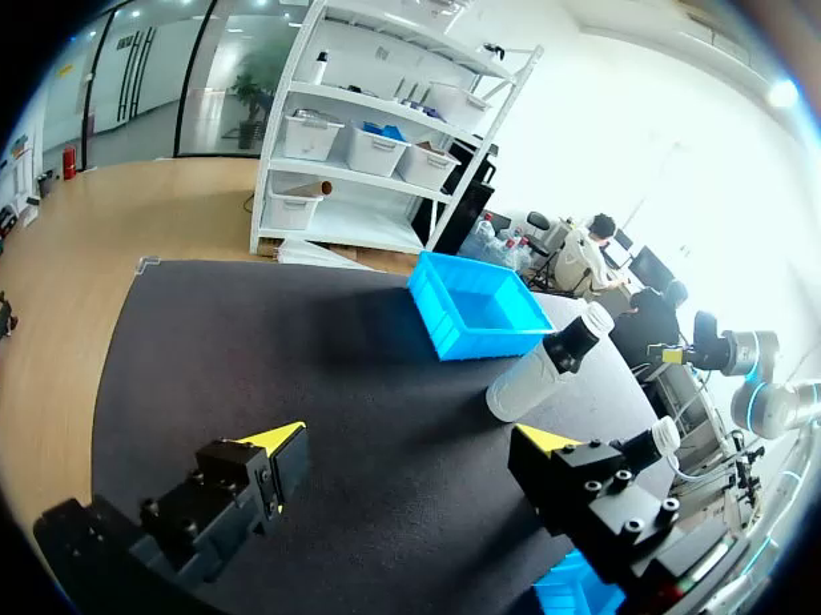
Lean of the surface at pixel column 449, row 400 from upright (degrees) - 90°
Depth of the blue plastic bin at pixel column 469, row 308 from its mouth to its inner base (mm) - 65 millimeters
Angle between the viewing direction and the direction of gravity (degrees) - 52°
